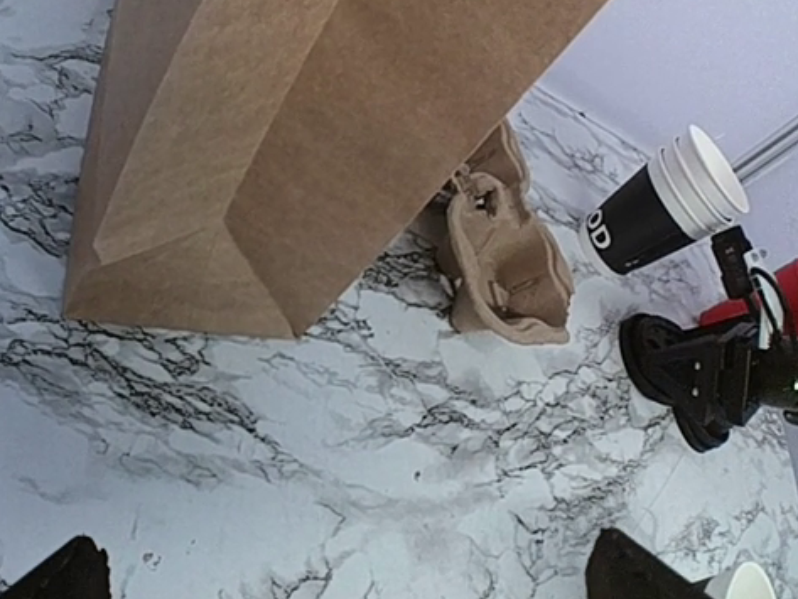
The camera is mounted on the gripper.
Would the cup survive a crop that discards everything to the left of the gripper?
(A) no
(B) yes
(B)
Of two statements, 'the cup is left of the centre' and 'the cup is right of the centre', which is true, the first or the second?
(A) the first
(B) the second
(B)
